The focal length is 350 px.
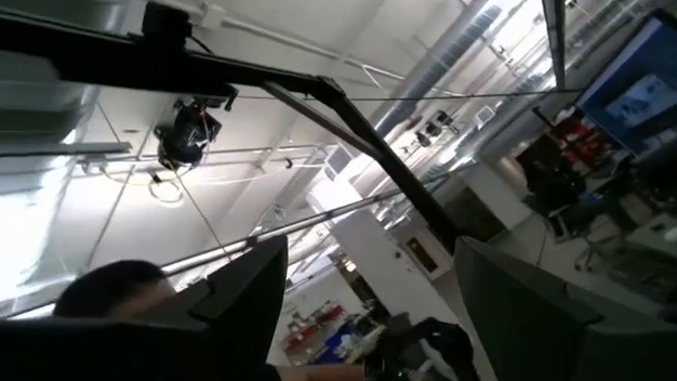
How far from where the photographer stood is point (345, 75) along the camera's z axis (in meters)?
4.078

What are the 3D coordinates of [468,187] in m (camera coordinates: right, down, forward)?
(2.136, -0.044, 5.733)

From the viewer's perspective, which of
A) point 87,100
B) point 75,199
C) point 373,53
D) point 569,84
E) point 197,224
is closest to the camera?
point 87,100

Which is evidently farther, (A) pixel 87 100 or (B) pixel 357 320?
(B) pixel 357 320

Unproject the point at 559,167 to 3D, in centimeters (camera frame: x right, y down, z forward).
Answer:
(307.9, -32.4, 483.8)

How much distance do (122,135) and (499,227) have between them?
5.171m

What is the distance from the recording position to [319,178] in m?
5.773

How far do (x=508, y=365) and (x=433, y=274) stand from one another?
5775 mm

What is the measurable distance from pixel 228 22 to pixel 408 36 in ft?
7.461

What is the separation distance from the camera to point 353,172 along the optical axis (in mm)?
5502

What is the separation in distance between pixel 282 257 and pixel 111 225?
421.2cm

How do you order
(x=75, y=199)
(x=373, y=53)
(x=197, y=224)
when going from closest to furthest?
(x=75, y=199) → (x=373, y=53) → (x=197, y=224)

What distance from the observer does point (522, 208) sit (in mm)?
5378

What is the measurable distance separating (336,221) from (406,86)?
7.849ft

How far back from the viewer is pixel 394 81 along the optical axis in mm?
4743

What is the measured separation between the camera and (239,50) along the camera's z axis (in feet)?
9.854

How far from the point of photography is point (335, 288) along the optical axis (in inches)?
211.11

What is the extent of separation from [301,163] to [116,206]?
96.07 inches

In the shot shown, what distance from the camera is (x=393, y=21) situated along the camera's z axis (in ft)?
12.393

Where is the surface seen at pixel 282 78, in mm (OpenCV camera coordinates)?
(-122, -245, 768)

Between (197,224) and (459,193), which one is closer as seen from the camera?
(197,224)

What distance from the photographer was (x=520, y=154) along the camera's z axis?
541.4cm
